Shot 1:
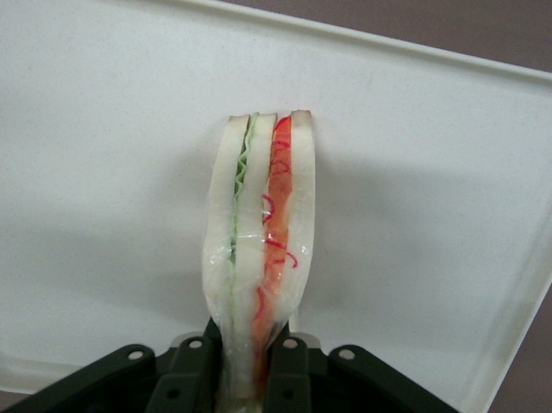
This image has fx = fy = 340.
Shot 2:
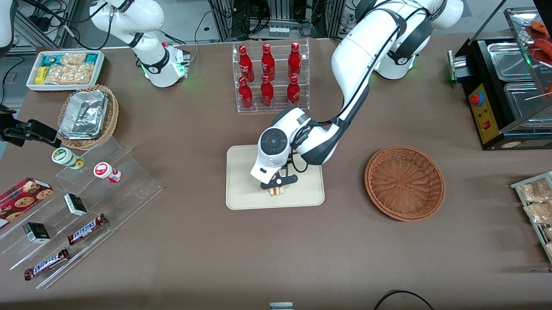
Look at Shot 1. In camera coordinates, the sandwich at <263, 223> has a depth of 134 mm.
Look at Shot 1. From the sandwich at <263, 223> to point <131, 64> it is 121 mm.
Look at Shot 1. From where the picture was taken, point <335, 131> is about 193 mm away.
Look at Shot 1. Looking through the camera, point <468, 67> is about 183 mm away.
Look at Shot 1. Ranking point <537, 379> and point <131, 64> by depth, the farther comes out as point <537, 379>.
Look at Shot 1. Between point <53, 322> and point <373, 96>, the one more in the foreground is point <373, 96>.
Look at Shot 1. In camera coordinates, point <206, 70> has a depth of 182 mm.
